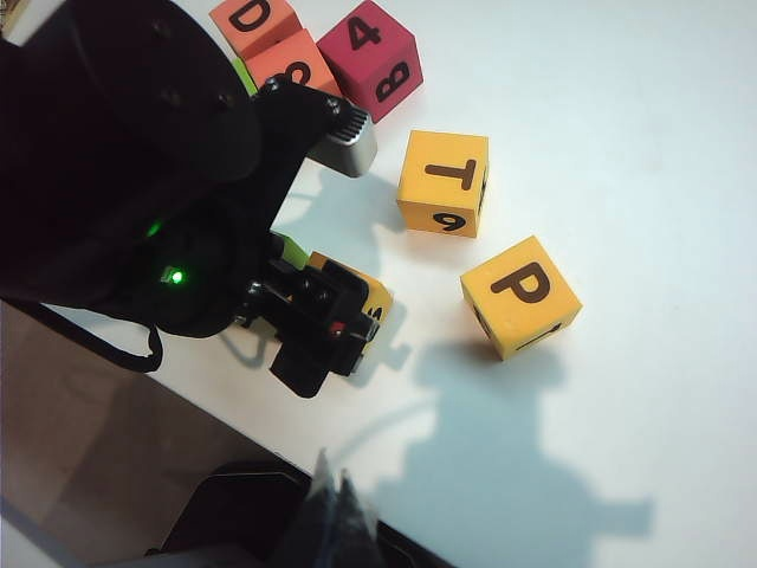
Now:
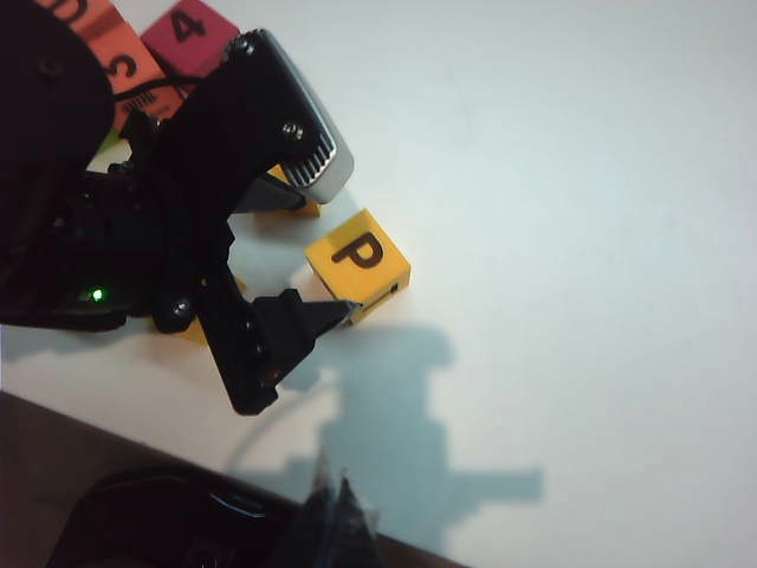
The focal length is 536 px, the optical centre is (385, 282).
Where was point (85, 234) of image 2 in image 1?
moved
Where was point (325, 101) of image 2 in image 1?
[495, 115]
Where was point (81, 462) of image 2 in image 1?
[208, 444]
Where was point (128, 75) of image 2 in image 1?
[302, 82]
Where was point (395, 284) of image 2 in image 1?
[559, 323]
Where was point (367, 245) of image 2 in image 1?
[532, 277]
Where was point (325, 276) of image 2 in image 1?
[481, 306]
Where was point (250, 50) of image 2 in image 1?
moved
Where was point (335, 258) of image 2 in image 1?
[494, 288]
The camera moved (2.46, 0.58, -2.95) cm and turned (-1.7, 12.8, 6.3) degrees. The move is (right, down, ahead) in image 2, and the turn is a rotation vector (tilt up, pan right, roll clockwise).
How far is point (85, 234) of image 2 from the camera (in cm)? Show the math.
Same point in image 1: it moved, so can't triangulate
Estimated depth ≈ 19.4 cm
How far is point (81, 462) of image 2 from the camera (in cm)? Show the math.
Same point in image 1: (208, 444)
Lens distortion: small
With the camera's turn undone = (208, 444) rotated by (1.7, -12.8, -6.3) degrees = (86, 470)
Disparity in y = 470 - 462 = 8 px, too small to triangulate
Estimated depth ≈ 108.3 cm
